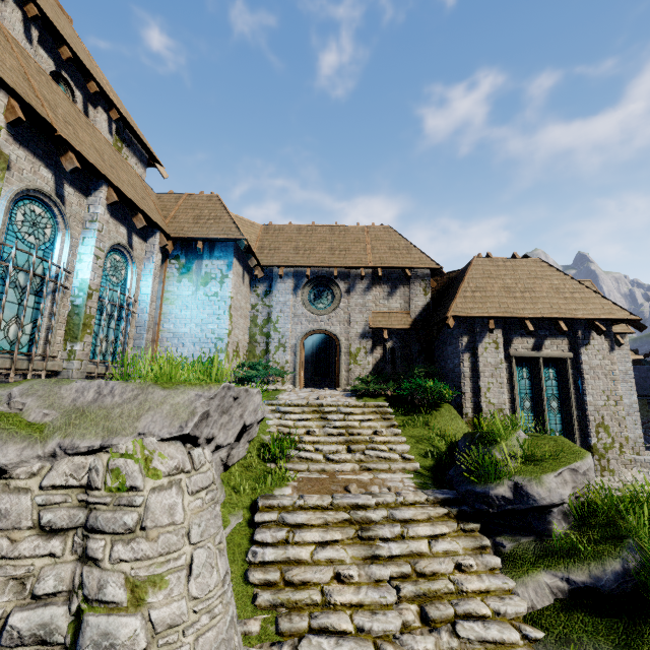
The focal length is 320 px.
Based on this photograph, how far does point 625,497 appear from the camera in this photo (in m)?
6.48

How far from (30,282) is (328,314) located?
11052mm

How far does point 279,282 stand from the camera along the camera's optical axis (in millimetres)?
16078

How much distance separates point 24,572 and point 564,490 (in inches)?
343

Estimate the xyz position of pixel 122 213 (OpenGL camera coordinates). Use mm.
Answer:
(-6775, 3719, -10867)

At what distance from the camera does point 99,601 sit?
3271 mm

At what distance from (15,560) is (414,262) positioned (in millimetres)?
15725

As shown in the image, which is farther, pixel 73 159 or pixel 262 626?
pixel 73 159

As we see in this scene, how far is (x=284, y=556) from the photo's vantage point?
19.9 feet

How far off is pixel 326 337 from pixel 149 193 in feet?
41.5

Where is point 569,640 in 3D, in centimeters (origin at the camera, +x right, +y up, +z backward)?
(382, -493, -509)

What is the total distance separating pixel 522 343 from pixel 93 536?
13.7 meters

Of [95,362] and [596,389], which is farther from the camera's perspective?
[596,389]

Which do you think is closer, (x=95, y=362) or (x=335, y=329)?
(x=95, y=362)

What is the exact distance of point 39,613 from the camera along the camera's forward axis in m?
3.28

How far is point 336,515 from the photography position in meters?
6.87

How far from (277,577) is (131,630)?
310 cm

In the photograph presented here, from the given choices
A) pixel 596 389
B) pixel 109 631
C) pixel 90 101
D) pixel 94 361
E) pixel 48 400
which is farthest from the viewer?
pixel 90 101

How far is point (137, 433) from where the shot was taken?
13.4 ft

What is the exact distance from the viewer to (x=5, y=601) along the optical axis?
3.32 m

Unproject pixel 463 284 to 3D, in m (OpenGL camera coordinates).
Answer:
(5.77, 1.67, -13.52)

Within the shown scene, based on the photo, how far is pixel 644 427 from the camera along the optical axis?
29328 millimetres

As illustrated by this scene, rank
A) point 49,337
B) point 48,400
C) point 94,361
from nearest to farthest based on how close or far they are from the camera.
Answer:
1. point 48,400
2. point 49,337
3. point 94,361
